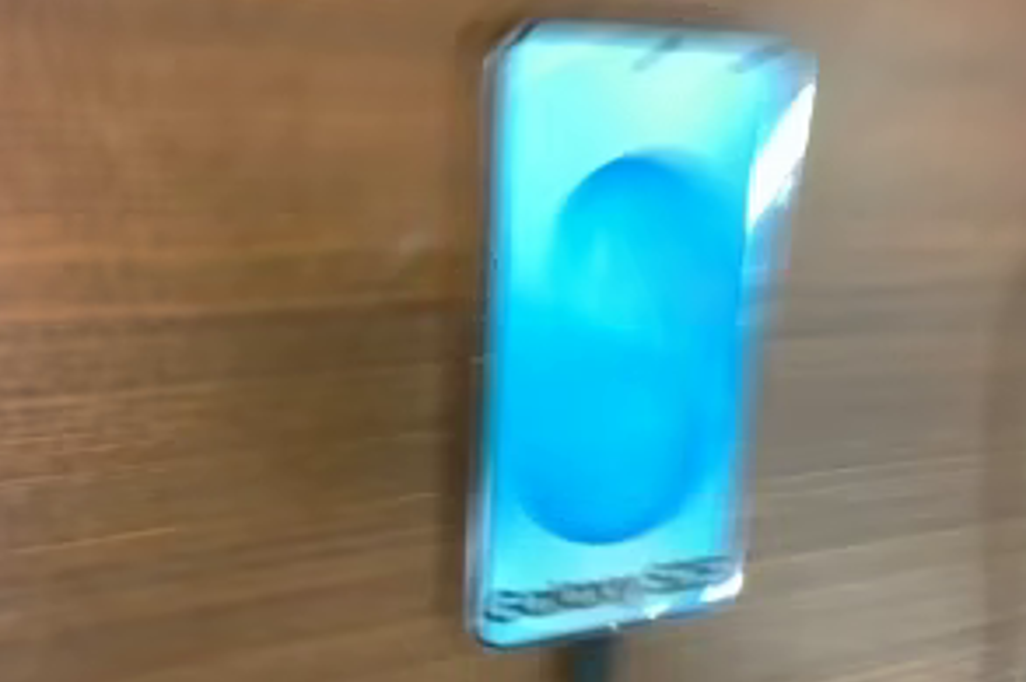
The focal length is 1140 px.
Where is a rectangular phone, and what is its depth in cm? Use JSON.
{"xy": [649, 117], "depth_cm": 24.7}
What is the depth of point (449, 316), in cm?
25.0
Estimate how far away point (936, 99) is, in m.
0.296
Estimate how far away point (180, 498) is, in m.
0.234
